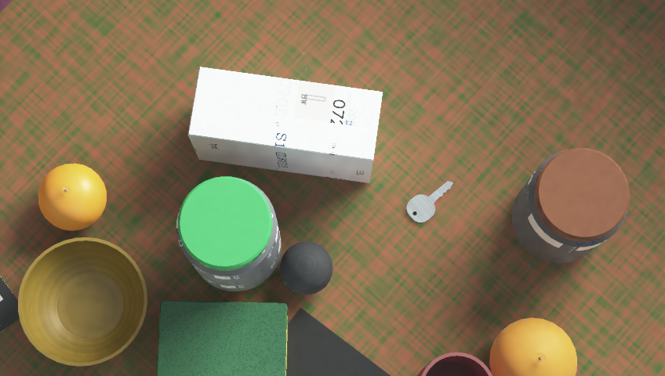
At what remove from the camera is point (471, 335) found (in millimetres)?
1154

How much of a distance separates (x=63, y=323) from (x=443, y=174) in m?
0.38

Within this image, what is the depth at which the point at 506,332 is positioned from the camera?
1.10m

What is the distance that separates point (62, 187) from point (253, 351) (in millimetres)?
225

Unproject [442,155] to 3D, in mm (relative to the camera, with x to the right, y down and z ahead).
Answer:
(104, -31, 1188)

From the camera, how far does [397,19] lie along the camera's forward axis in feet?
3.98

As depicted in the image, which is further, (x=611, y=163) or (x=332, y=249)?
(x=332, y=249)

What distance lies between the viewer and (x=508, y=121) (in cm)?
119.5

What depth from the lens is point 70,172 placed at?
1130 mm

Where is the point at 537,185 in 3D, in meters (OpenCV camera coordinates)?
(0.172, -0.002, 1.056)

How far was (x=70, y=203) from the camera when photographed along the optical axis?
1.12 meters

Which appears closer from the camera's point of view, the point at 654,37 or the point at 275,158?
the point at 275,158

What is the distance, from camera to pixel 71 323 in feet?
3.78

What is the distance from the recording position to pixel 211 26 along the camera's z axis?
47.73 inches

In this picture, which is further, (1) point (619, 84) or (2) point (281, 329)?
(1) point (619, 84)

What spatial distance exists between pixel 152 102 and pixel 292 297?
0.23 metres

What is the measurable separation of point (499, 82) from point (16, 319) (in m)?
0.51
